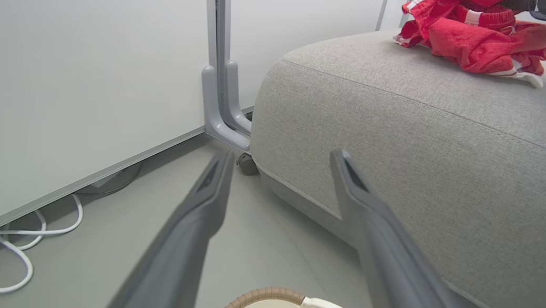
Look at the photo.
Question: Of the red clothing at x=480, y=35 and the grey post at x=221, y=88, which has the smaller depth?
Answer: The red clothing.

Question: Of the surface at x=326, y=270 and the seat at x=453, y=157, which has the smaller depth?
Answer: The seat at x=453, y=157.

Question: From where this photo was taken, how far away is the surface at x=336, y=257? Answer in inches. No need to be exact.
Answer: Its depth is about 20 in.

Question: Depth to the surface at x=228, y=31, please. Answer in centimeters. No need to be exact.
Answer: That's 65 cm.

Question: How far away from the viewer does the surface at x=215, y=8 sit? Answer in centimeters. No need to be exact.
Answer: Roughly 59 cm.

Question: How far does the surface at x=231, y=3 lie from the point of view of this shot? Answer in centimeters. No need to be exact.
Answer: I'd estimate 61 cm.

